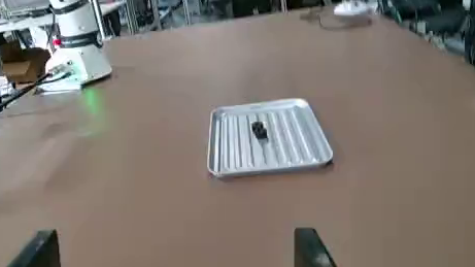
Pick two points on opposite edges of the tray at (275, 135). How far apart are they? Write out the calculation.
True size ≈ 20.1 cm
Edges: (209, 142), (323, 132)
Apparent size = √((323 − 209)² + (142 − 132)²) = 114 px
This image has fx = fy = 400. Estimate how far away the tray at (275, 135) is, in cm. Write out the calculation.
Depth = focal length × true size / apparent size = 400 × 20.1 / 114 = 70.5 cm
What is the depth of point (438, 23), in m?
1.191
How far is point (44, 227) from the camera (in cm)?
57.7
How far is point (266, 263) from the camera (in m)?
0.449
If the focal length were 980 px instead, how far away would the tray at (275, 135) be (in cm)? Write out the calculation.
Depth = focal length × true size / apparent size = 980 × 20.1 / 114 = 172.8 cm
